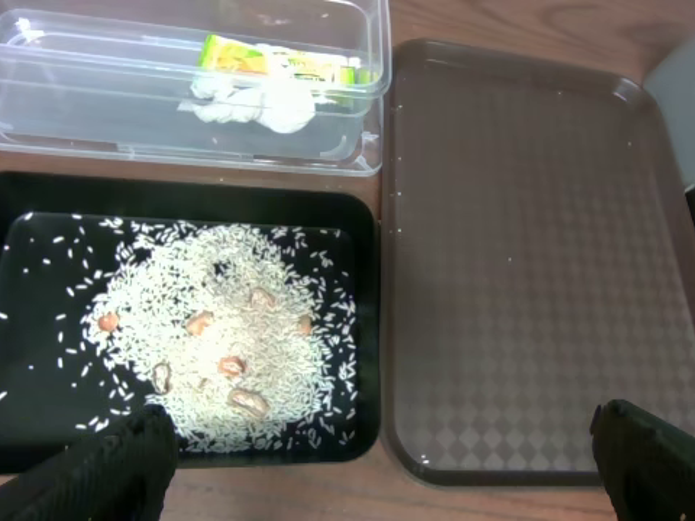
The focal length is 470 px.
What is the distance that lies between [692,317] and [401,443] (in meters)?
0.286

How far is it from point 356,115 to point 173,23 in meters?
0.209

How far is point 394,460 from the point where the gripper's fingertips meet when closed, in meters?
0.247

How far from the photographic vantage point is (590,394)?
0.353 metres

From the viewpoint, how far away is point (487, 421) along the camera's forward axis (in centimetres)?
33.6

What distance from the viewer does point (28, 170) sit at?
1.218 feet

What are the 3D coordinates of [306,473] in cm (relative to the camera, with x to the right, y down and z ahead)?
(-2.7, 14.0, 31.0)

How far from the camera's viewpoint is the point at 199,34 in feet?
1.417

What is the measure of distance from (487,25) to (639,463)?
52.9 centimetres

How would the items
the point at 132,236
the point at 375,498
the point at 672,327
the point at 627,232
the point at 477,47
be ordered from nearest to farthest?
the point at 375,498 → the point at 132,236 → the point at 672,327 → the point at 627,232 → the point at 477,47

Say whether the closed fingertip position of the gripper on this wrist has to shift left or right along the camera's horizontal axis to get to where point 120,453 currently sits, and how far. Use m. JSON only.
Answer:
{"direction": "left", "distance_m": 0.043}

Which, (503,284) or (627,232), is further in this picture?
(627,232)

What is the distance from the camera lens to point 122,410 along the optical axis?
31.1 cm

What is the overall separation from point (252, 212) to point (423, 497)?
0.779 ft

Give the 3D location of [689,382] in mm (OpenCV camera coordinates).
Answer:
(283, 102, 366)

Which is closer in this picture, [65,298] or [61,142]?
[65,298]

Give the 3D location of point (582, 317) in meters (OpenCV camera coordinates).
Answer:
(0.197, 0.048, 0.378)

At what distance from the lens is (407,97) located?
0.446 metres

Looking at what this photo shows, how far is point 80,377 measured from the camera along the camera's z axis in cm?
31.6

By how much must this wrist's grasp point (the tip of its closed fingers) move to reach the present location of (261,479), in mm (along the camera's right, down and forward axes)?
(-61, 108, 211)

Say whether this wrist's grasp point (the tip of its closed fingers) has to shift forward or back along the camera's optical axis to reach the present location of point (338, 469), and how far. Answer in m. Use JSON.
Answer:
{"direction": "forward", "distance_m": 0.219}

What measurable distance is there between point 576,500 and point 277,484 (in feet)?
0.691

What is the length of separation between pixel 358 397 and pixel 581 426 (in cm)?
17.2

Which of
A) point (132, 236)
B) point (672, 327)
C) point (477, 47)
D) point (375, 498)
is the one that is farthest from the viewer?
point (477, 47)

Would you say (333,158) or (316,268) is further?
(333,158)

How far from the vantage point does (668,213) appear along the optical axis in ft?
1.415

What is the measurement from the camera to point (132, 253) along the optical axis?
0.352 meters
